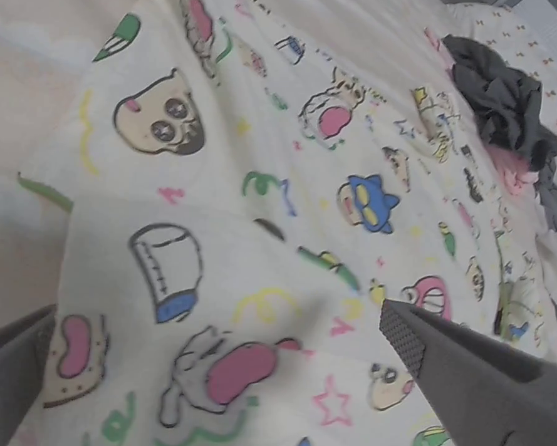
**Question:** How far does the point at (192, 32) lie from the point of view of this shot in cm? Just the number.
**Answer:** 15

**Question:** What is the distance between the camera and the point at (56, 122) in cm? Just the number.
**Answer:** 11

**Question:** Please identify which of the point at (340, 213) and the point at (264, 352) is nearest the camera.
**Answer:** point at (264, 352)

**Question:** The point at (515, 180) is further than the point at (89, 250) by how much in cm? Just the number.
**Answer:** 47

